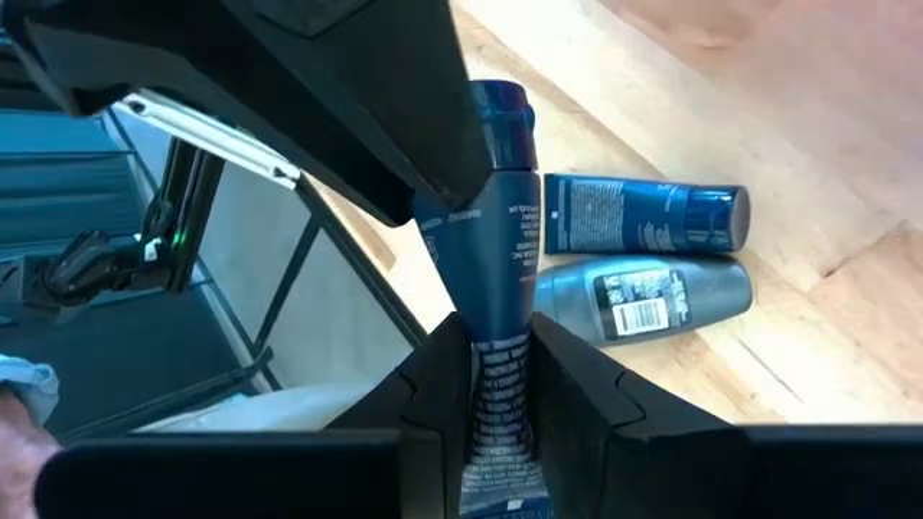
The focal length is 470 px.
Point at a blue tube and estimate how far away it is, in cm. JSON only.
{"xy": [610, 215], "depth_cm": 23.3}
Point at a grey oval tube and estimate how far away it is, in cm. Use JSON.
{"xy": [700, 283], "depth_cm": 20.9}
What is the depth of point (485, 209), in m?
0.087
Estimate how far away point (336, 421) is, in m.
0.062
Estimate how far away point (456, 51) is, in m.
0.079
